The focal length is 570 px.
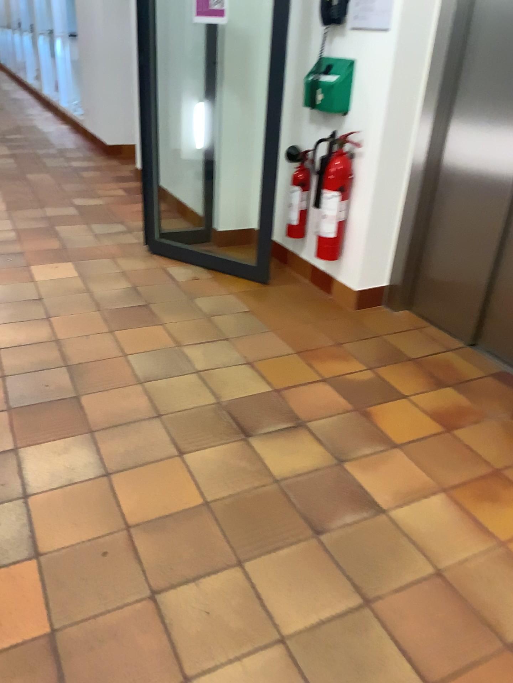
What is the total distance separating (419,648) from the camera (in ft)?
4.56

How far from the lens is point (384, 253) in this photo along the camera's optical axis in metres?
3.04

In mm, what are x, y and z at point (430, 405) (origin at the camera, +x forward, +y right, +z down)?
(2346, 721, 296)

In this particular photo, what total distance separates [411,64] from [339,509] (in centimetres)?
201

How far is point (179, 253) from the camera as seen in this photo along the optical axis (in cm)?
371

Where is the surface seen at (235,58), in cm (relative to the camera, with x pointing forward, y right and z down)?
(343, -12, -166)

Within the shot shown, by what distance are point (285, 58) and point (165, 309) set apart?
4.93 ft

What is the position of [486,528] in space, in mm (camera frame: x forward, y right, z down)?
(1758, 714, 602)

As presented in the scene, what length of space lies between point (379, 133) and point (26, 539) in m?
2.33

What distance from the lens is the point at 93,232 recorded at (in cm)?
404

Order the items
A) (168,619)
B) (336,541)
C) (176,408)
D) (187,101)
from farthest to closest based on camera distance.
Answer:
(187,101) → (176,408) → (336,541) → (168,619)

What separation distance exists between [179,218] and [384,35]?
2.05 metres

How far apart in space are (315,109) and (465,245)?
1086mm

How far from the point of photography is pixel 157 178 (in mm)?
4738

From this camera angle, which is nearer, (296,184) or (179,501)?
(179,501)

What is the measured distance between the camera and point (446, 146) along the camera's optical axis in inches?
108

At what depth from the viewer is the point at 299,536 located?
1688 millimetres

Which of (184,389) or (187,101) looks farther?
(187,101)

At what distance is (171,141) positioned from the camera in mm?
4582

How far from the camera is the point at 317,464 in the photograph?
6.51 ft

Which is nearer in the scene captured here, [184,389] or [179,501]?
[179,501]

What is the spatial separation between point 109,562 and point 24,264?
7.85ft

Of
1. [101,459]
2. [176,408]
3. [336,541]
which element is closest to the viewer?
[336,541]
